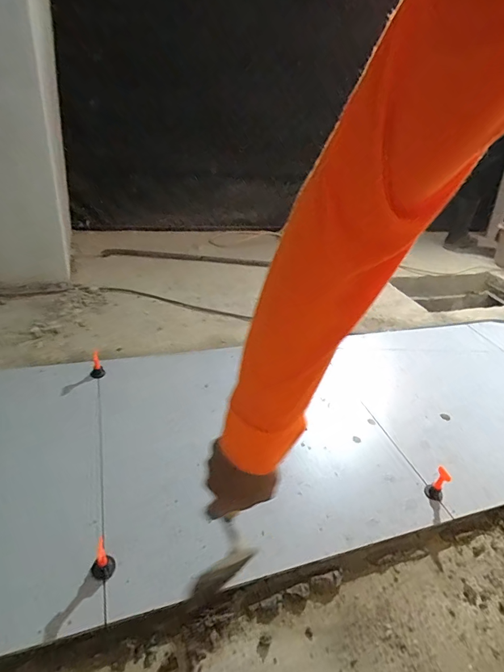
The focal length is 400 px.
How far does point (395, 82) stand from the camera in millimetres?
222

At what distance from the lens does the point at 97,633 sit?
1.790 feet

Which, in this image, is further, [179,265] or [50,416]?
[179,265]

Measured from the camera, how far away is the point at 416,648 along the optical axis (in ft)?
1.876

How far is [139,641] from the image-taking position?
1.791 feet

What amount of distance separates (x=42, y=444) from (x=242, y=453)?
55.1 cm

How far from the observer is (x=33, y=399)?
853 millimetres

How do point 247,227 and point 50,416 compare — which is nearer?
point 50,416

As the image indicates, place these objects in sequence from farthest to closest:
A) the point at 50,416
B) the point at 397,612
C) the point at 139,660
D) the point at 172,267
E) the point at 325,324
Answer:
the point at 172,267 → the point at 50,416 → the point at 397,612 → the point at 139,660 → the point at 325,324

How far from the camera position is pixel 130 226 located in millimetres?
1942

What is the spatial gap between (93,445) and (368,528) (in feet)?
1.770

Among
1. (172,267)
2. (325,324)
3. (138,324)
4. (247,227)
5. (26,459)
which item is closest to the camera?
(325,324)

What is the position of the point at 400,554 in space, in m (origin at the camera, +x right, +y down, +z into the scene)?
(0.256, 0.378, 0.688)

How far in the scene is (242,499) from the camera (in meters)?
0.470

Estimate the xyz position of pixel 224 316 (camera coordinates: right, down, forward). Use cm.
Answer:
(-9.0, -6.2, 130.3)

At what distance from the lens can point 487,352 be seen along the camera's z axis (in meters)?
1.291

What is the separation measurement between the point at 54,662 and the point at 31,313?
914 millimetres

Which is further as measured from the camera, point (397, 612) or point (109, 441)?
point (109, 441)

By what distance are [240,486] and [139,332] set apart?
80.5 centimetres

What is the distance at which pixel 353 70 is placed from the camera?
93.2 centimetres

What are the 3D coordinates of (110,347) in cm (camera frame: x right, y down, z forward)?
(-38.8, 3.0, 109.3)

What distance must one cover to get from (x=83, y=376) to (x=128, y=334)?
0.843ft

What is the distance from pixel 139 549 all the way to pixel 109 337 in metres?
0.652
